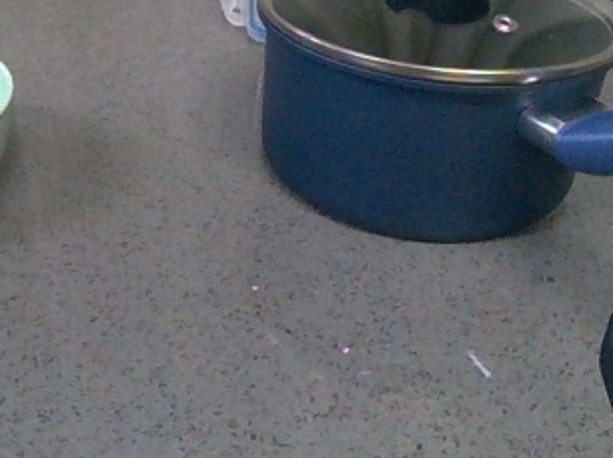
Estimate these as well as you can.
Q: Are the camera and point (x=559, y=265) separated by more than 50 cm?
A: no
Q: how far point (x=177, y=217) from point (x=599, y=275)
A rough figure will do.
A: My estimate is 19 cm.
Q: How far away does point (x=599, y=275) sit from the point where this was shot? A rough figure will do.
A: Maybe 37 cm.
